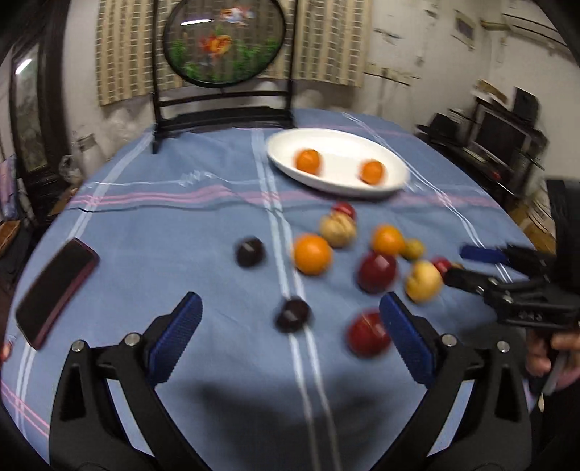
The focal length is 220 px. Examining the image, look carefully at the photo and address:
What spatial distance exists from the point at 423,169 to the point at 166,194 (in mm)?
503

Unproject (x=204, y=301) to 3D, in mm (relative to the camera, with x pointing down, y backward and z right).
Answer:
(63, -180, -76)

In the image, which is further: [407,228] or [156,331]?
[407,228]

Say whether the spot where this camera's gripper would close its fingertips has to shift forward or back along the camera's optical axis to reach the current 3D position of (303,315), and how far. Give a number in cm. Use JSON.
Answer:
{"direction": "forward", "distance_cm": 2.9}

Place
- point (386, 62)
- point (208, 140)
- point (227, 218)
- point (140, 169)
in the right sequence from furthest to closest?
point (386, 62) > point (208, 140) > point (140, 169) > point (227, 218)

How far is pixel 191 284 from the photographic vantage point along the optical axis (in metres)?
0.191

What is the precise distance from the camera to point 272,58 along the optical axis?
1.360ft

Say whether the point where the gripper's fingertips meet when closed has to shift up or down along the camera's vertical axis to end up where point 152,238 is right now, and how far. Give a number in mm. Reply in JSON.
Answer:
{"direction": "up", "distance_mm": 24}

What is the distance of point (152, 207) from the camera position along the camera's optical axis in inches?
10.58

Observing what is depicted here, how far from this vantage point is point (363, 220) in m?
0.280

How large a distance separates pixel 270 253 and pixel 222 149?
0.931ft

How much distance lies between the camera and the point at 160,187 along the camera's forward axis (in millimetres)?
307

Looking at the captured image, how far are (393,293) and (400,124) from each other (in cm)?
147.8

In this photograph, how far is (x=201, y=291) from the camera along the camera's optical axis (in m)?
0.186

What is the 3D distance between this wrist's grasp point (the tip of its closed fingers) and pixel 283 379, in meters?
0.075

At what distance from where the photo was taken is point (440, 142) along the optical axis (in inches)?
41.59

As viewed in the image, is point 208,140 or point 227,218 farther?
point 208,140

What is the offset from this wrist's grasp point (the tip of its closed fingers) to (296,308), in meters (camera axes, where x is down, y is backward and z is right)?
(0.025, -0.031, 0.005)

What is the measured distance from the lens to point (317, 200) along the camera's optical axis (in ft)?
0.991

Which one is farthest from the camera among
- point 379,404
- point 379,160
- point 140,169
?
point 379,160

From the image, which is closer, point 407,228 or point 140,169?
point 407,228

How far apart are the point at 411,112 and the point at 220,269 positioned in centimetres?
151.8

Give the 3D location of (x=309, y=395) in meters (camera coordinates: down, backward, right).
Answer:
(0.118, -0.126, 0.014)

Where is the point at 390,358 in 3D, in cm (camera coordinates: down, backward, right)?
(10.7, -14.8, 8.3)

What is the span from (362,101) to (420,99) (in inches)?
17.54

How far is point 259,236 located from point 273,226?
0.021 metres

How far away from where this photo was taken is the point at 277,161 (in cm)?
31.3
